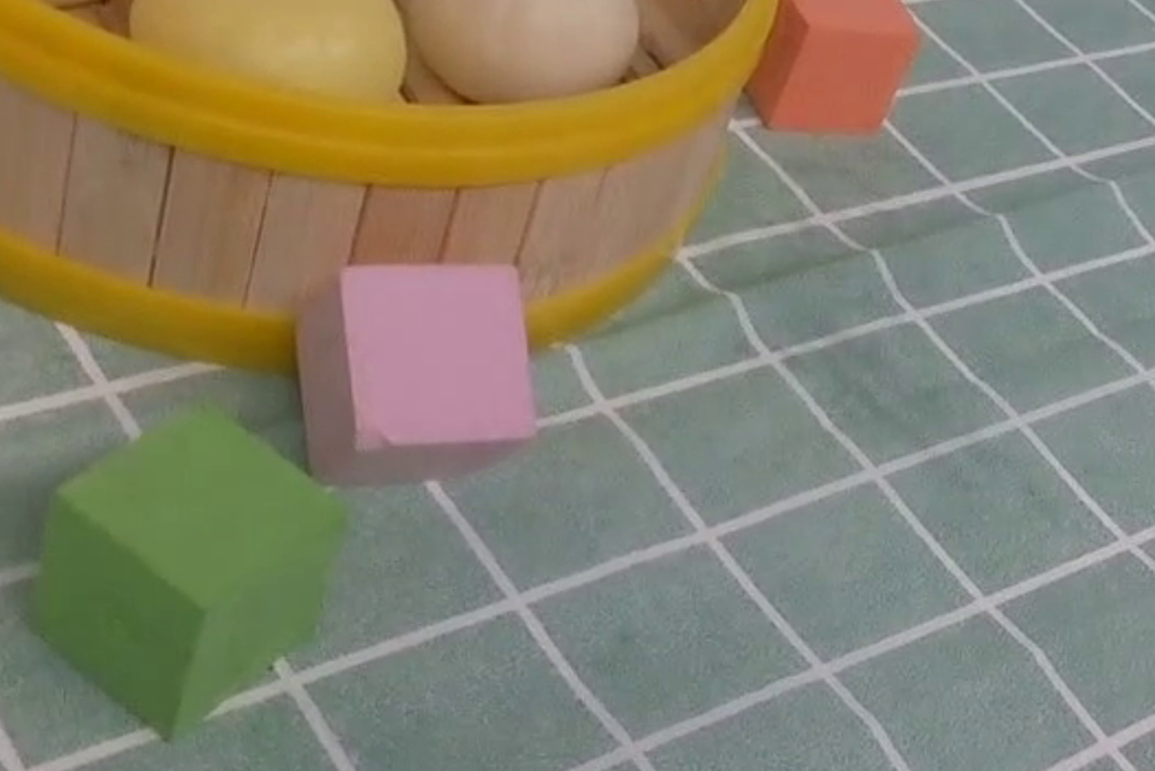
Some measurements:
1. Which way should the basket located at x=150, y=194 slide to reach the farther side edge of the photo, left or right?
right
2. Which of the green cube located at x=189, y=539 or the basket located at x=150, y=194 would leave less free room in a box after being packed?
the basket
